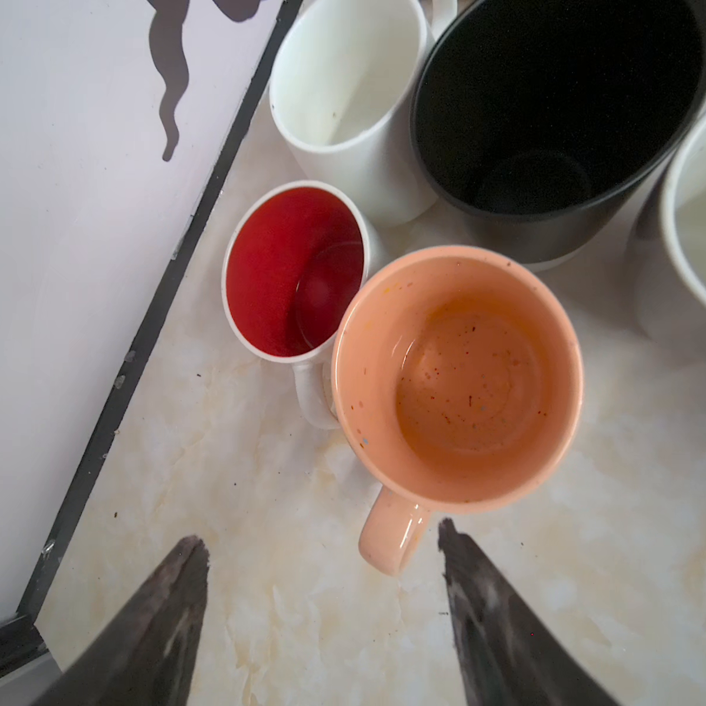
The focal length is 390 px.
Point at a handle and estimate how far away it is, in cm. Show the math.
Pixel: (398, 518)
Opposite edges: (366, 520), (416, 546)
Size in the image = sqrt((416 - 366)^2 + (546 - 520)^2) = 56 px
True size ≈ 2.1 cm
Distance from the camera = focal length * true size / size in the image = 390 * 2.1 / 56 = 14.6 cm
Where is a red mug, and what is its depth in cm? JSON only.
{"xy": [303, 256], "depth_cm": 25.4}
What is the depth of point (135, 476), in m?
0.33
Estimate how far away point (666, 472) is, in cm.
18.4
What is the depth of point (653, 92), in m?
0.14
